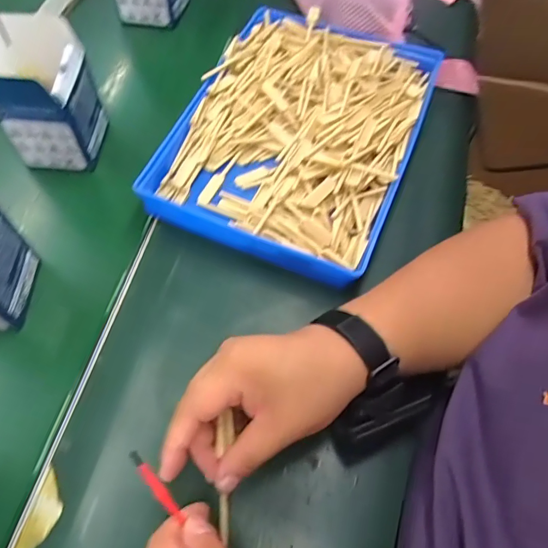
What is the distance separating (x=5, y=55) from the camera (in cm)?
41.9

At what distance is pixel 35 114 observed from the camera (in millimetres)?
393

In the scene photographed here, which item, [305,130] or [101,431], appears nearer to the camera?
[101,431]

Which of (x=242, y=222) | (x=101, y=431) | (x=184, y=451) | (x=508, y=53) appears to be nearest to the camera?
(x=184, y=451)

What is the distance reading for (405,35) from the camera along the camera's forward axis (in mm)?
559

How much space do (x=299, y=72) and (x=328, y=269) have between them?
0.24 m

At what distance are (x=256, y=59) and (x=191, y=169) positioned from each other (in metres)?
0.16

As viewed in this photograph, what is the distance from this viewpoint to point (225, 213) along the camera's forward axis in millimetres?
434

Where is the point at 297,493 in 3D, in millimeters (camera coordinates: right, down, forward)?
(16, 174, 336)

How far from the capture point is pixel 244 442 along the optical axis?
0.899ft

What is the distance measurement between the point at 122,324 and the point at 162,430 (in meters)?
0.10

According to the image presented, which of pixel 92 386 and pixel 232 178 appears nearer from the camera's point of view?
pixel 92 386

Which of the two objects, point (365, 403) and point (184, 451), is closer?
point (184, 451)

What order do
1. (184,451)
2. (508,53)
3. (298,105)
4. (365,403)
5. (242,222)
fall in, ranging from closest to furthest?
(184,451) < (365,403) < (242,222) < (298,105) < (508,53)

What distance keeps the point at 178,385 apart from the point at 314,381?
0.447 feet

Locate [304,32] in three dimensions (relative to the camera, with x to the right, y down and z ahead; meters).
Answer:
(0.029, -0.273, 0.504)

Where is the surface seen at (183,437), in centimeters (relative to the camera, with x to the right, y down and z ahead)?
(-5.8, 10.3, 26.0)

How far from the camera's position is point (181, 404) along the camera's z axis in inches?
10.45

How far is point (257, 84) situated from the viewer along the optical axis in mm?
488

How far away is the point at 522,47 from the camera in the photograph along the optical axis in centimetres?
102.6

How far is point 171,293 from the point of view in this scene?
386 mm

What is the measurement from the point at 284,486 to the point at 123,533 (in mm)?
136

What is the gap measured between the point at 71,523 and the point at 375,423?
0.24 meters
